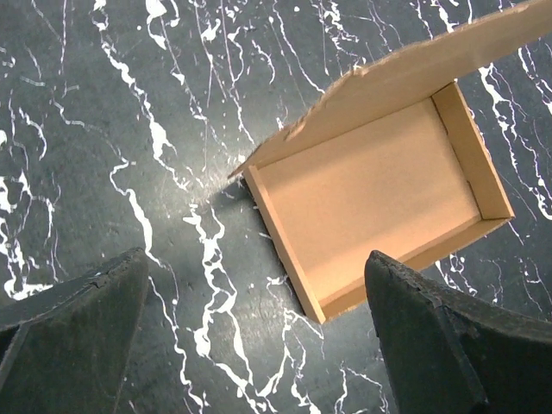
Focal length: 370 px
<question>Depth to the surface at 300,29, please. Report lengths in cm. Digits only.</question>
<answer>33.0</answer>
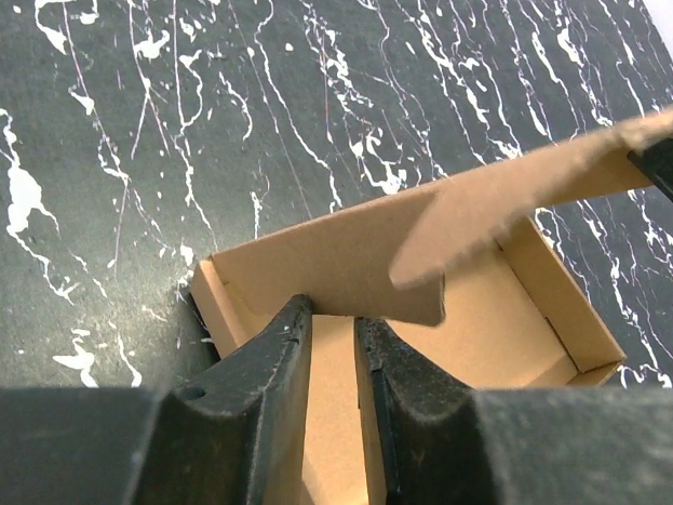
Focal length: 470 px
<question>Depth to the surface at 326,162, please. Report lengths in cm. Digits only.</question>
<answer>27.0</answer>
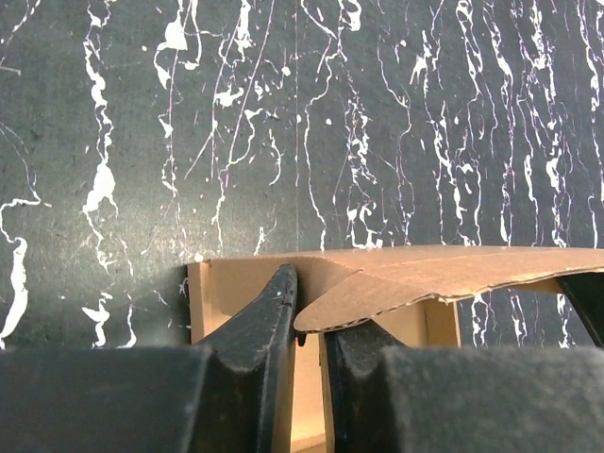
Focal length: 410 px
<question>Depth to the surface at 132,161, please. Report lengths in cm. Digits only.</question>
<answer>24.0</answer>
